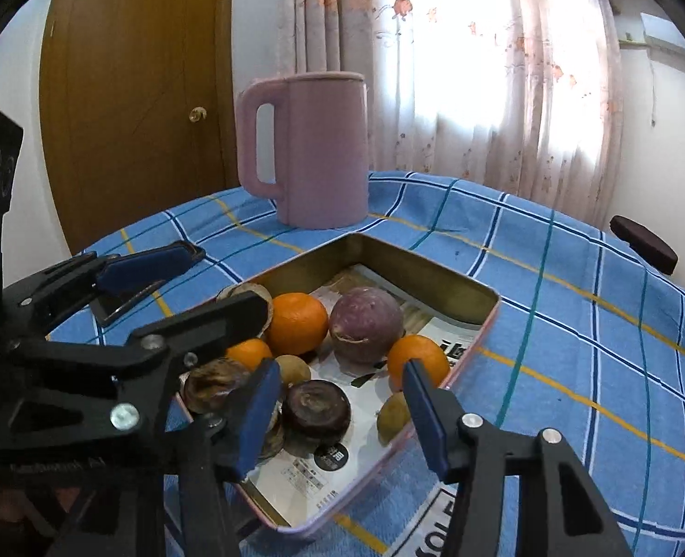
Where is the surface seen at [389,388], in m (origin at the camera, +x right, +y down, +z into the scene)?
(0.031, 0.070, 0.171)

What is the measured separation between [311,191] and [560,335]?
0.332 m

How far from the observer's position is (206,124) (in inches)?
32.38

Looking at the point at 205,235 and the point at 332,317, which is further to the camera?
the point at 205,235

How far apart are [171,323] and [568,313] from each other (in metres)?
0.321

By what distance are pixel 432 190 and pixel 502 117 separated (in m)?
1.062

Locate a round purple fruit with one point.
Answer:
(367,326)

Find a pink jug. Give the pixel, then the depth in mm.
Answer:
(309, 150), 334 mm

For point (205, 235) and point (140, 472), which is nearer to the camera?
point (140, 472)

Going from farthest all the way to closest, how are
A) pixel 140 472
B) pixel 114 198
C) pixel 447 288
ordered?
pixel 114 198
pixel 447 288
pixel 140 472

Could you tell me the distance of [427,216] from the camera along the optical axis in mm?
382

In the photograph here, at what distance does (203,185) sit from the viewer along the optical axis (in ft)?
3.059

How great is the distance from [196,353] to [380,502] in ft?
0.378

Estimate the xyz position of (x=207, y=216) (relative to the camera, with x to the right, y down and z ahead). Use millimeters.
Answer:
(-201, -94, 386)

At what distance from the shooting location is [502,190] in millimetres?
1153

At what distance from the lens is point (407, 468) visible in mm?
126

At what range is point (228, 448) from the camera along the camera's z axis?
0.064 m

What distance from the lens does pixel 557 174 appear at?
1.216 m

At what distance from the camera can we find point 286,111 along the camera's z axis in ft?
1.020

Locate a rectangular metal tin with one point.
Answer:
(487, 317)
